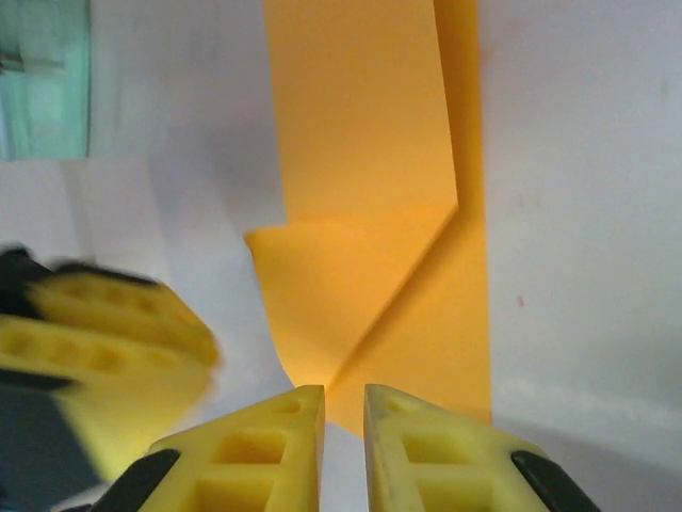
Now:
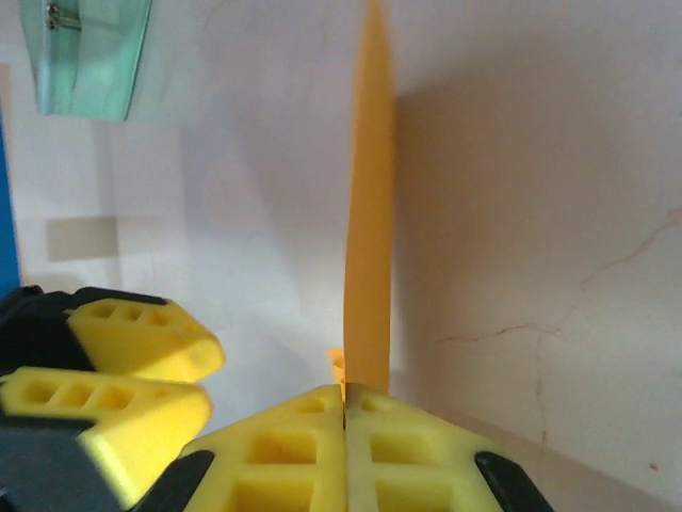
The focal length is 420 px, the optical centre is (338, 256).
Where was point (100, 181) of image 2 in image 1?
[76, 224]
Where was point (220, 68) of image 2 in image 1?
[148, 74]
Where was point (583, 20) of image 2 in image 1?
out of view
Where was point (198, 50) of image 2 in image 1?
[130, 64]
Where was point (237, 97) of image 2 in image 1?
[164, 94]
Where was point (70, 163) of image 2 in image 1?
[45, 210]
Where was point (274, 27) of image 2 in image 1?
[180, 17]
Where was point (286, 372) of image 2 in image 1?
[244, 345]
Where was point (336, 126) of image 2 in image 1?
[238, 86]
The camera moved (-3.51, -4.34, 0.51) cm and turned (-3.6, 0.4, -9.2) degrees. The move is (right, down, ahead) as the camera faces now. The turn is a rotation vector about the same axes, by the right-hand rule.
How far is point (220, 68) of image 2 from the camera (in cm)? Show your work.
Same point in image 1: (148, 74)
Lens distortion: small
Corrected for the turn = (148, 74) rotated by (3.6, -0.4, 9.2) degrees = (173, 12)
Parallax in y = 12 − 68 = -56 px
Pixels from centre = 12 − 256 = -244 px
Depth = (focal length × move down − pixels from centre × move ahead) / parallax = (420 × (-4.34) − (-244) × 0.51) / (-56) = (-1822.8 − (-124.44)) / (-56) = -1698.36 / (-56) = 30.3 cm
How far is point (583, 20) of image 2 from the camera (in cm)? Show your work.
Same point in image 1: out of view, so can't triangulate
Depth by eye ≈ 11.1 cm
